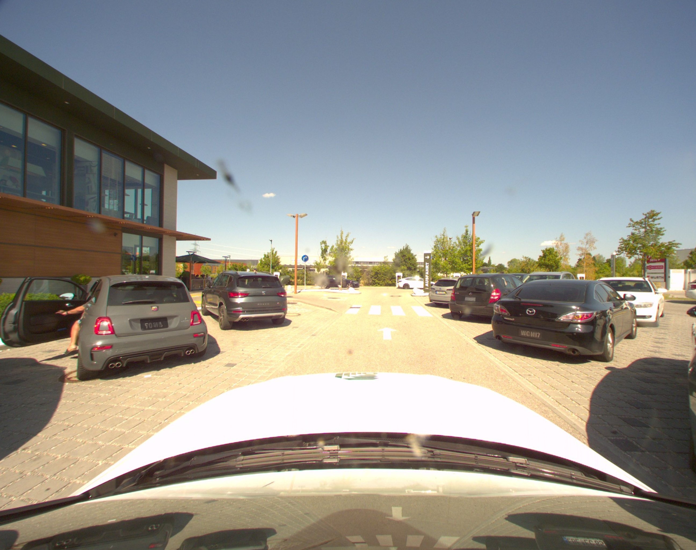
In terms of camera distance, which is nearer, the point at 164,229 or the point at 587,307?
the point at 587,307

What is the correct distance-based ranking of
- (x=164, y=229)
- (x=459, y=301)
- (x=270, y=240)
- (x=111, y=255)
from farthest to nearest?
(x=270, y=240) → (x=164, y=229) → (x=111, y=255) → (x=459, y=301)

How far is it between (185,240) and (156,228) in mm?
5338

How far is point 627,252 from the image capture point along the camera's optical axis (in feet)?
65.9

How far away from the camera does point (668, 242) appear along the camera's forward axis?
59.6 ft

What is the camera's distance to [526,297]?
17.1 ft

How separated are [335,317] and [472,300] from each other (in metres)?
4.75

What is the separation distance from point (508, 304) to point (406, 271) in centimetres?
3216

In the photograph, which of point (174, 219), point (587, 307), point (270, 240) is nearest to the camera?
point (587, 307)

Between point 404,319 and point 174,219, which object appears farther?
point 174,219

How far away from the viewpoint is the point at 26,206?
10.4m

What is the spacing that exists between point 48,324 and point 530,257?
6416 centimetres

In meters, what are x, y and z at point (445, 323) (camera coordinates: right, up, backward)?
(2.91, -1.55, -8.21)

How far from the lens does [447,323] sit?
26.9 ft

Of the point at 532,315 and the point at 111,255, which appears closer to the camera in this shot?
the point at 532,315

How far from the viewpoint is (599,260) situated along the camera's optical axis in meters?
54.0

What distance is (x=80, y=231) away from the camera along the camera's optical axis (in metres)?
12.8

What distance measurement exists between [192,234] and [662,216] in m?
33.6

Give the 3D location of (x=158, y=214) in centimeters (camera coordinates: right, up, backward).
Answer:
(-1298, 390, -1740)

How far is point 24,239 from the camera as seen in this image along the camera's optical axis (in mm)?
10823

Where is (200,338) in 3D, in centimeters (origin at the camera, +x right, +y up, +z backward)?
(-261, -109, -445)

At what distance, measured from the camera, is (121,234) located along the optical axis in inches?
581

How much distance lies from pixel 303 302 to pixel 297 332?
6.98 meters
